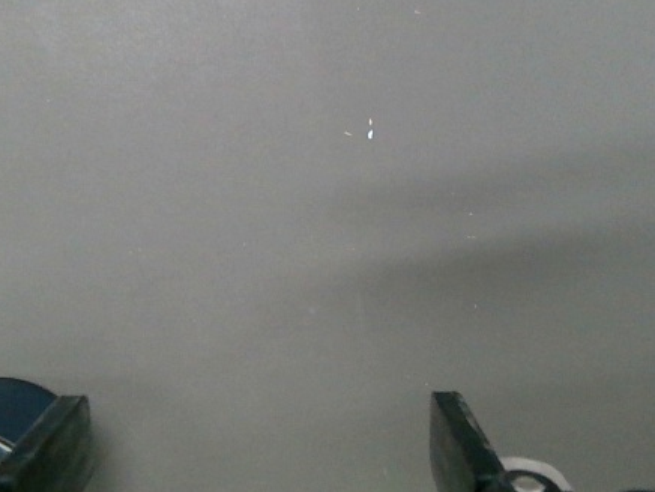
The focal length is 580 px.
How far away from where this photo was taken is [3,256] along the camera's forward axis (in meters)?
0.50

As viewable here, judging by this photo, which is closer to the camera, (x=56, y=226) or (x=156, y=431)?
(x=56, y=226)

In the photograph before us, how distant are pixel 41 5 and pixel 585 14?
1.421 feet

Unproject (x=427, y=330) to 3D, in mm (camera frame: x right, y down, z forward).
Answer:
(90, 75, 537)

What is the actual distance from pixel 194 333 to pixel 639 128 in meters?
0.42

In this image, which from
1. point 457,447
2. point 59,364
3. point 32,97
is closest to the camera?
point 457,447

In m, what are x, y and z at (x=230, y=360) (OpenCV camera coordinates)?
(-0.090, 0.105, 0.541)

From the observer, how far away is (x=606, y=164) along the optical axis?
49.6cm

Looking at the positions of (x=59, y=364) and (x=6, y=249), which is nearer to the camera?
(x=6, y=249)

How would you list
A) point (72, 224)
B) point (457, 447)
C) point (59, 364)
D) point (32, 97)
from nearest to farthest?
point (457, 447)
point (32, 97)
point (72, 224)
point (59, 364)

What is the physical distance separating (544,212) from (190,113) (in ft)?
1.02

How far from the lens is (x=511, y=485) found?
4.49 inches

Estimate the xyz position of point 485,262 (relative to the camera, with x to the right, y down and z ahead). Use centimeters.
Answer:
(13.8, 1.4, 51.9)

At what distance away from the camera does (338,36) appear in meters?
0.46

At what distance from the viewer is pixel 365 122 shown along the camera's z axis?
1.570 ft

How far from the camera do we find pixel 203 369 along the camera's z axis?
543mm

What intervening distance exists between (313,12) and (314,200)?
0.15 metres

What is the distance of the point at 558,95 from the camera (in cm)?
47.7

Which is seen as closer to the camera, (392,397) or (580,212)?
(580,212)

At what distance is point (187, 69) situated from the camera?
0.46m

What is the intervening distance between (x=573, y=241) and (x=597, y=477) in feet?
0.81

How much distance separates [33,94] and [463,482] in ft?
1.53

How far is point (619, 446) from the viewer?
0.58 m
